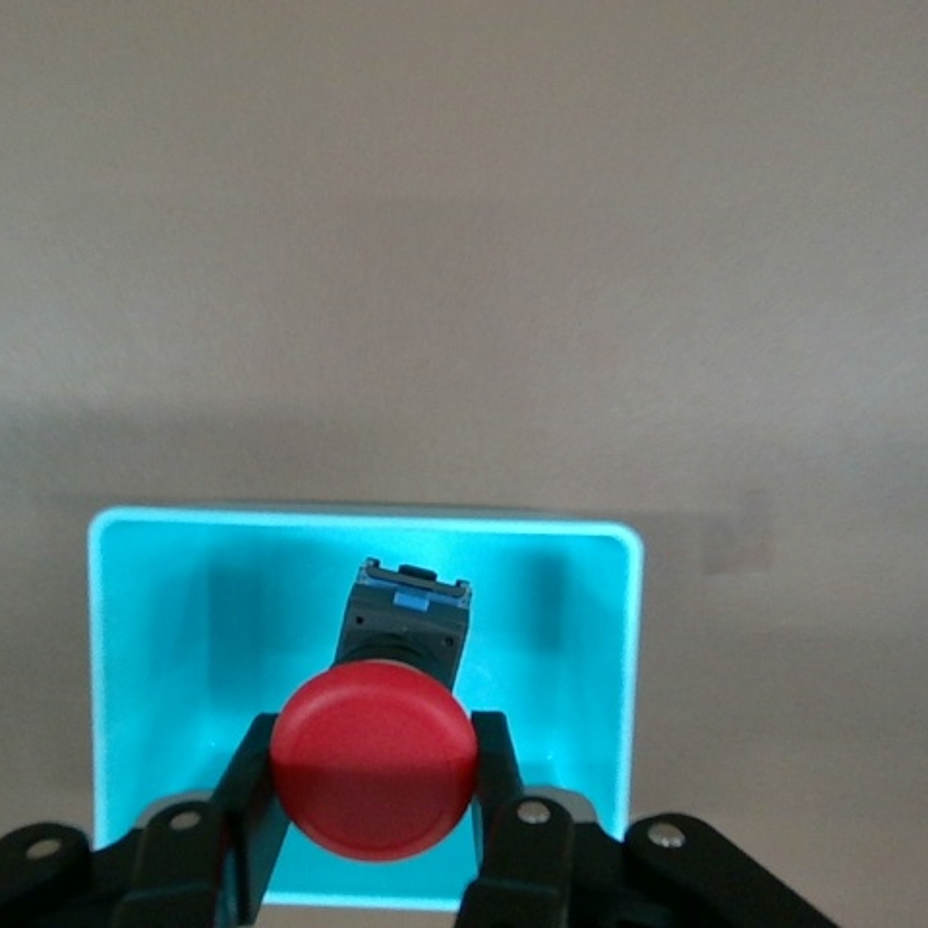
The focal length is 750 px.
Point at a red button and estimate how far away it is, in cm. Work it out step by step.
Location: (372, 743)
Endpoints: (273, 760), (474, 760)
Span in pixels = 474 − 273 = 201 px
True span ≈ 3.8 cm
Distance from the camera = focal length × true span ÷ span in pixels = 750 × 3.8 ÷ 201 = 14.2 cm
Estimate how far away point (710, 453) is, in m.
0.256
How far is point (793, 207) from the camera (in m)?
0.248
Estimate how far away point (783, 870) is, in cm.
27.0
